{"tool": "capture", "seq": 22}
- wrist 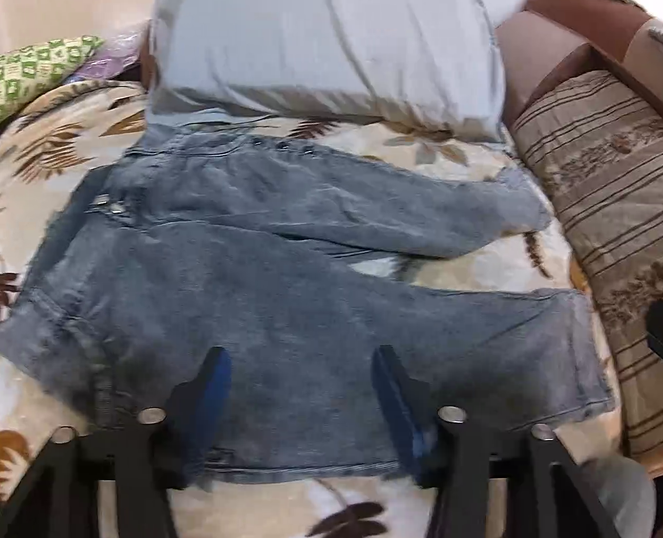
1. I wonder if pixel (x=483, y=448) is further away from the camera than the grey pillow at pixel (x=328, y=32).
no
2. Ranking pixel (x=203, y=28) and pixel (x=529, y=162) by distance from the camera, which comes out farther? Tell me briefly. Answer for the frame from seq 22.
Between pixel (x=203, y=28) and pixel (x=529, y=162), the one lying at greater depth is pixel (x=529, y=162).
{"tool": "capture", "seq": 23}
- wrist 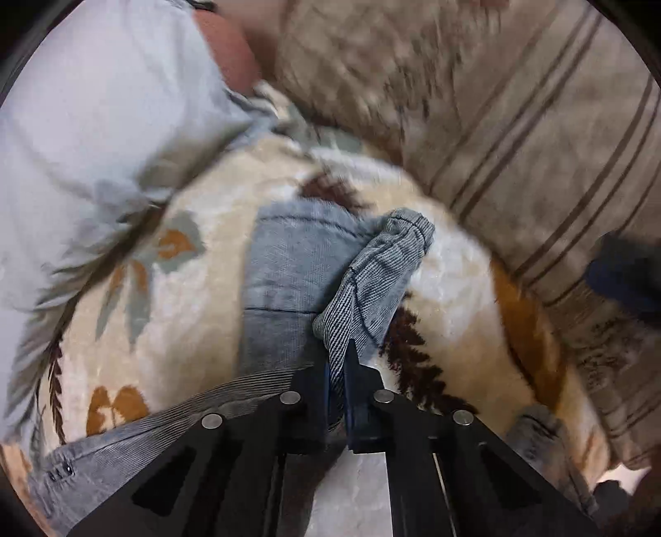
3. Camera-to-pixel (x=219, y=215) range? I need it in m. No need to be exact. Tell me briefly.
Measured from the camera, pixel (x=219, y=215) is 0.17 m away.
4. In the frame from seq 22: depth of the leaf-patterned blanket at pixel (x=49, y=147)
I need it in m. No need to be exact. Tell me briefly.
The estimated depth of the leaf-patterned blanket at pixel (x=49, y=147) from the camera is 0.34 m.
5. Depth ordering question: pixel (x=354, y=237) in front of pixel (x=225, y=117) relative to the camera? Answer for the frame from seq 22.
yes
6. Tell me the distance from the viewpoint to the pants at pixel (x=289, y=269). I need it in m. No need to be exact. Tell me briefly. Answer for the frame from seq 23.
The depth of the pants at pixel (x=289, y=269) is 0.15 m.
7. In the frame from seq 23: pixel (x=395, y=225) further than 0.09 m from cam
yes
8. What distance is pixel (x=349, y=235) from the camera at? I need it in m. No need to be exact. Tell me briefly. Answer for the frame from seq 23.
The depth of pixel (x=349, y=235) is 0.15 m.
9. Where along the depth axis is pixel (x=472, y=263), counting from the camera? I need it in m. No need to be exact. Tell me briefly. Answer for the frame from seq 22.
The distance from the camera to pixel (x=472, y=263) is 0.36 m.
